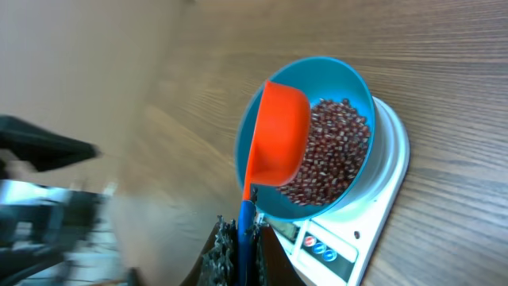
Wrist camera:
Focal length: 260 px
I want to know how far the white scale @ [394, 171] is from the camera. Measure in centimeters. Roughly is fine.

25 centimeters, roughly.

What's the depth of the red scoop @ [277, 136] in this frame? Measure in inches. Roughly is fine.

Roughly 5 inches from the viewpoint.

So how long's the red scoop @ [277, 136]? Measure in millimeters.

It's 57 millimeters long.

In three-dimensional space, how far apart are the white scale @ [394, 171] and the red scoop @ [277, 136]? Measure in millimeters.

Best guess: 179 millimeters.

